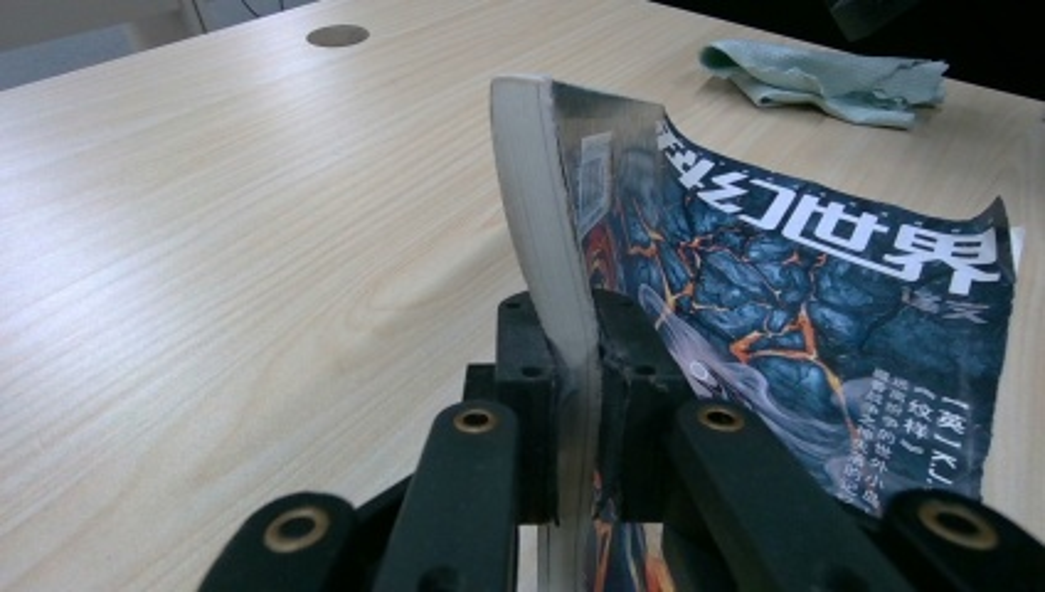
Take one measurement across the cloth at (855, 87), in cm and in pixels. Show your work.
Real size: about 14.9 cm
Edges: (713, 72), (941, 97)
Size in the image = sqrt((941 - 713)^2 + (97 - 72)^2) = 229 px
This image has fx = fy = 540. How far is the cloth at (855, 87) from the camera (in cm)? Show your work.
Depth = focal length * real size / size in the image = 540 * 14.9 / 229 = 35.1 cm
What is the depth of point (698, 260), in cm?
22.2
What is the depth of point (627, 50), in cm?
42.6
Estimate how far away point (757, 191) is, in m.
0.28
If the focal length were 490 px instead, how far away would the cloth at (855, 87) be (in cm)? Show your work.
Depth = focal length * real size / size in the image = 490 * 14.9 / 229 = 31.9 cm
